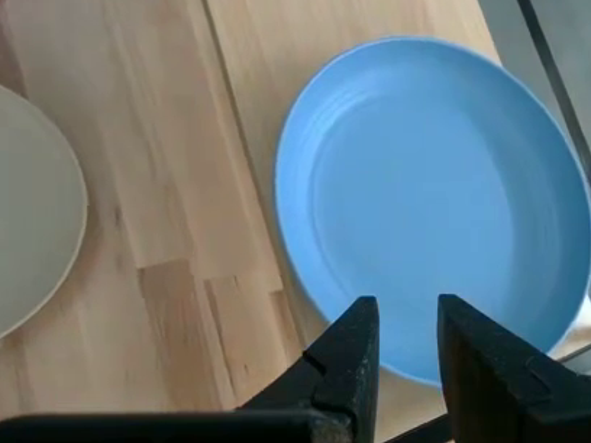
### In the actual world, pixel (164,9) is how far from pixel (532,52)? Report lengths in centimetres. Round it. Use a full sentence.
The direct distance between pixel (164,9) and pixel (532,52) works out to 169 centimetres.

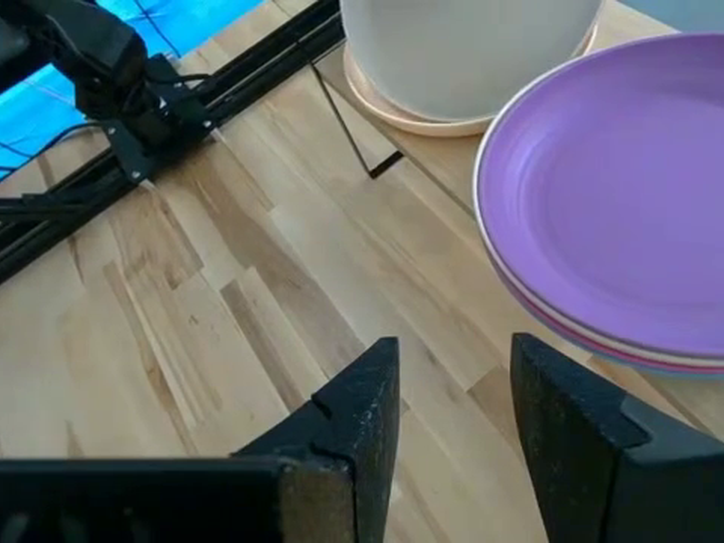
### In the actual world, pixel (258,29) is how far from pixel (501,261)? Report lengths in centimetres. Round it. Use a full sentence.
The direct distance between pixel (258,29) and pixel (501,261) works out to 66 centimetres.

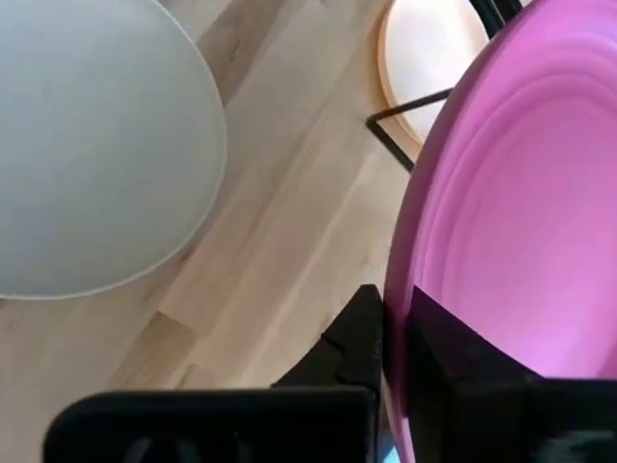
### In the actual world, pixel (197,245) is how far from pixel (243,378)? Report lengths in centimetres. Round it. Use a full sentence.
The direct distance between pixel (197,245) and pixel (243,378) works out to 12 centimetres.

